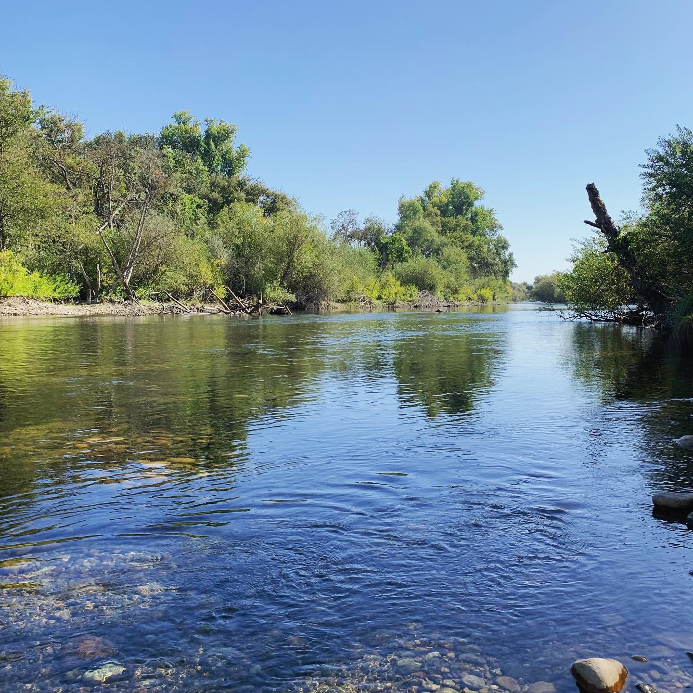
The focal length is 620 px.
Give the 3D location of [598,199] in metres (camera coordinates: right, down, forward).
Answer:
(13.48, -7.84, 33.28)

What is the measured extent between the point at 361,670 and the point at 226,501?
3.71 meters

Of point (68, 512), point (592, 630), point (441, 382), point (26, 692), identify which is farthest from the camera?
point (441, 382)

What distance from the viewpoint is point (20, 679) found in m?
4.00

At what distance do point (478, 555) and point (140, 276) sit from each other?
67659 millimetres

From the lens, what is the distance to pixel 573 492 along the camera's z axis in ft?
26.0

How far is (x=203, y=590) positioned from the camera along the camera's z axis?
5.21 m

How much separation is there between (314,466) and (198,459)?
72.5 inches

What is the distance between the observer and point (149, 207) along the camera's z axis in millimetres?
69750

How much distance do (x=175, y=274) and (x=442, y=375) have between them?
53.8 metres

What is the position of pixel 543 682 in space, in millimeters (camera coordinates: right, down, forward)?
(1271, 2171, 4023)

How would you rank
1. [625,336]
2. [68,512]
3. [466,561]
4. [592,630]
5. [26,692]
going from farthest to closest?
[625,336]
[68,512]
[466,561]
[592,630]
[26,692]

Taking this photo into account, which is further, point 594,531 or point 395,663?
point 594,531

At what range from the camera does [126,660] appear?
424 cm

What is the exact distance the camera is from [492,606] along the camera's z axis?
16.4 ft

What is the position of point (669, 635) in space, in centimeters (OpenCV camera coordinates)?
(238, 213, 458)

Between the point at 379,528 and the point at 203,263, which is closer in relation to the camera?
the point at 379,528

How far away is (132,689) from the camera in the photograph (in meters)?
3.94

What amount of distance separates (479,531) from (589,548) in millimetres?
1081

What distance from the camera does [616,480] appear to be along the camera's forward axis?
8492mm

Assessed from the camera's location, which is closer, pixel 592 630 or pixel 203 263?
pixel 592 630

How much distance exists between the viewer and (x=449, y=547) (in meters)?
6.16

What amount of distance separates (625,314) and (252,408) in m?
34.4
